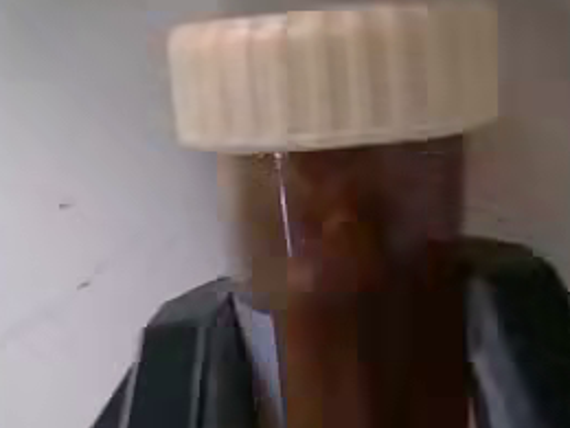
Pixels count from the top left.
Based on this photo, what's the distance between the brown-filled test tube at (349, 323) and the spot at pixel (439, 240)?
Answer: Best guess: 13 mm.
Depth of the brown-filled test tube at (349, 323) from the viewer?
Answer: Somewhere near 83 mm.
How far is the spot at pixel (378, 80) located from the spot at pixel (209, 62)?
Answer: Close to 16 mm.
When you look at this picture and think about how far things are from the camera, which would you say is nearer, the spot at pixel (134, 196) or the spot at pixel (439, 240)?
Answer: Should be the spot at pixel (439, 240).
